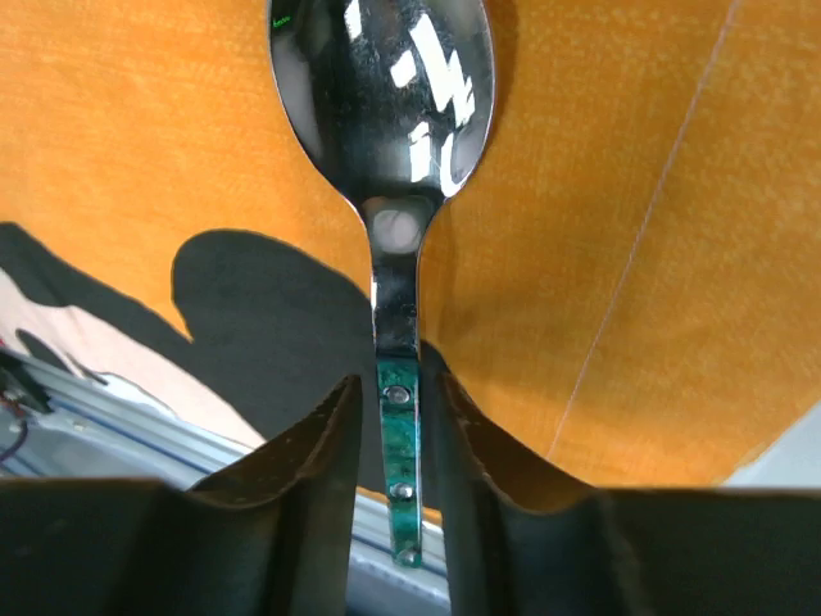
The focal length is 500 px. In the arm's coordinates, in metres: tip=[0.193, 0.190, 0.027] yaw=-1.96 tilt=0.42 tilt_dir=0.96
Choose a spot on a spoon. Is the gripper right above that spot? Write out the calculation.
Spoon: pixel (386, 82)
Where the gripper would land: (397, 380)
Error right in the picture ≈ -0.002 m
Error up in the picture ≈ 0.086 m
Picture right, in the arm's axes = (cos(yaw), sin(yaw)) = (cos(-1.96), sin(-1.96)) = (-0.379, -0.925)
Picture up, in the arm's axes = (-sin(yaw), cos(yaw)) = (0.925, -0.379)
Move = error right × picture right + error up × picture up = -0.002 × (-0.379, -0.925) + 0.086 × (0.925, -0.379) = (0.080, -0.031) m
New position = tip + move = (0.193, 0.190) + (0.080, -0.031) = (0.273, 0.159) m
Distance to move = √(0.080² + (-0.031)²) = 0.086 m
Lined up (within 0.02 m)? 0.086 ≥ 0.02, so no
